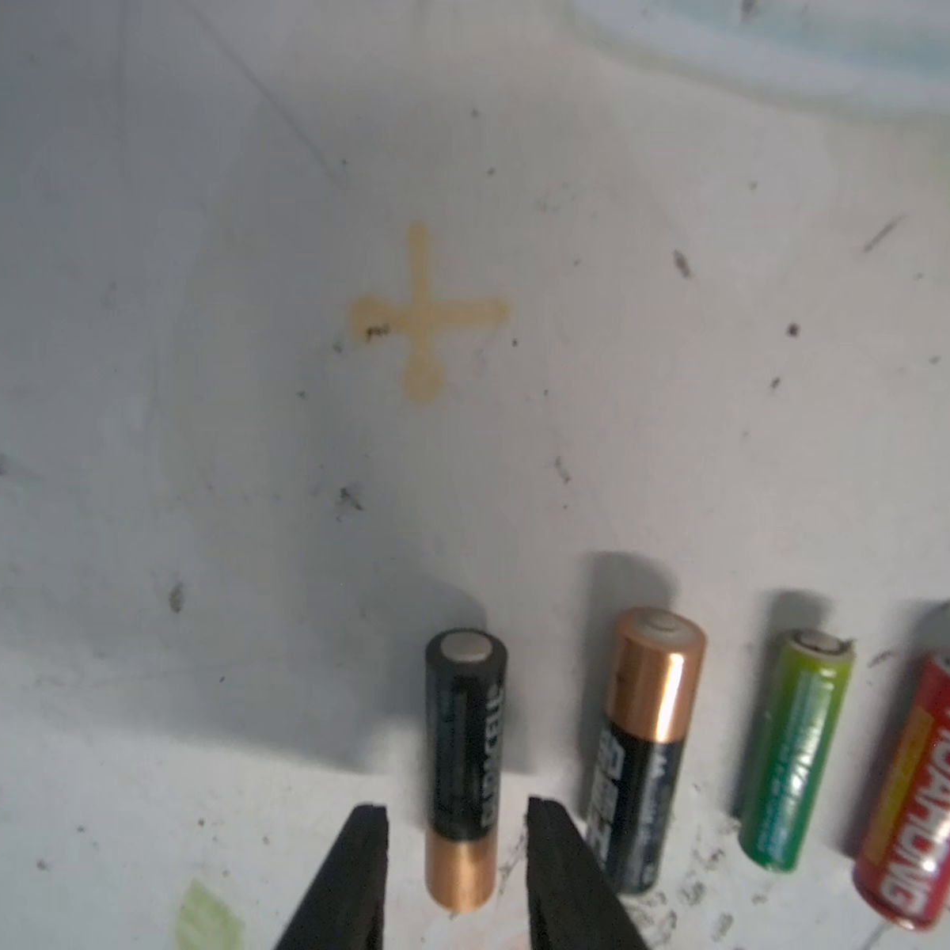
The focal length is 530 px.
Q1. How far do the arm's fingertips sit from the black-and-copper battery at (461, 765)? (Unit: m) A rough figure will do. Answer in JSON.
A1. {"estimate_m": 0.01}

